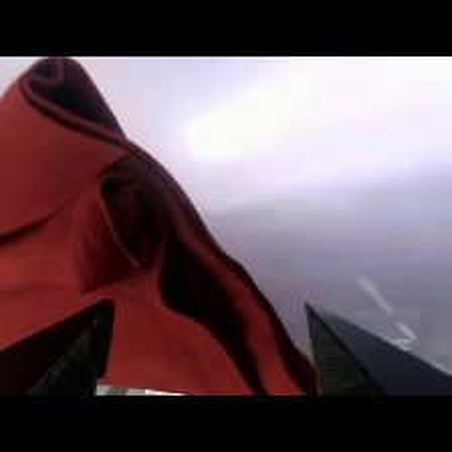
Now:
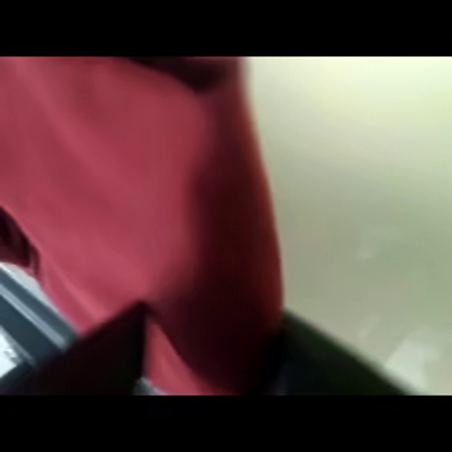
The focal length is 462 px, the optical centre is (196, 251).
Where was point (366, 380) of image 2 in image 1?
on the gripper
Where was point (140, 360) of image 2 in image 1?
on the gripper
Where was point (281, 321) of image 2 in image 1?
on the gripper
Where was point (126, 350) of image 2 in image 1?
on the gripper
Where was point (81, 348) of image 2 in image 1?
on the gripper
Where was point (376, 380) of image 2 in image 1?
on the gripper
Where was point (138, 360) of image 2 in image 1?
on the gripper
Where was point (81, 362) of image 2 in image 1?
on the gripper
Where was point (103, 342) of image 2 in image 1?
on the gripper
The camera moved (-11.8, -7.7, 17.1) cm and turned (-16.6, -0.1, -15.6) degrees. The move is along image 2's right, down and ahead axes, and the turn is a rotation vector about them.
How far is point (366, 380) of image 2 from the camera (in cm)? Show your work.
In image 1: it moves with the camera, so can't triangulate
Estimated depth ≈ 10.6 cm
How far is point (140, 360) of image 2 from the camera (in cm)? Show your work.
In image 1: it moves with the camera, so can't triangulate
Estimated depth ≈ 15.0 cm
